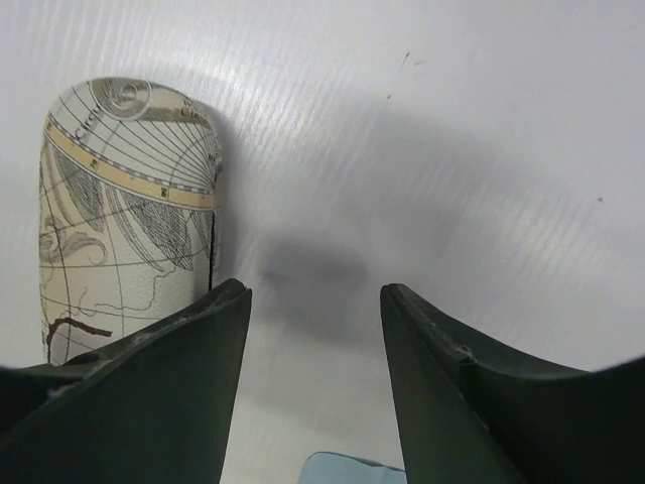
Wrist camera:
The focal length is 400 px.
What's the camera's distance to the light blue cloth near (348, 469)? 19.2 cm
delta depth the point at (560, 178) vs the point at (148, 105)? 3.1 cm
how far is the light blue cloth near (348, 469) from the point at (404, 88) in real life 17.6 cm
What depth does the camera see the point at (336, 136) at? 15.5 cm
Camera distance of the point at (404, 88)? 15.1 cm
Does the point at (279, 120) appear closer to the camera than the point at (130, 320) in this picture? Reply YES or NO. NO
the depth at the point at (204, 18)? 14.7 cm
